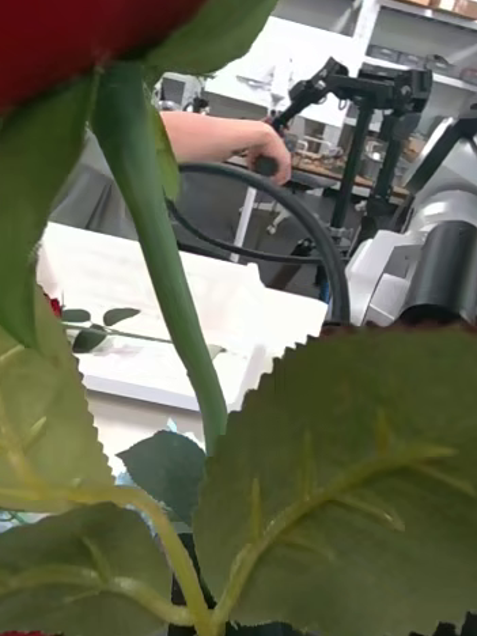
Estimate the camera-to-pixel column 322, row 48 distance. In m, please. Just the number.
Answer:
2.70
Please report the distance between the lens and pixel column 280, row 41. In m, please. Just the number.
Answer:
2.69
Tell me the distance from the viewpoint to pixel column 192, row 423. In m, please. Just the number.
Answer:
0.65
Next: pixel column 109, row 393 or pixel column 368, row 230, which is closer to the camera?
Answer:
pixel column 109, row 393
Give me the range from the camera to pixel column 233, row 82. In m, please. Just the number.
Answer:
2.77
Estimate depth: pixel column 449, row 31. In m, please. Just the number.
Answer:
5.12
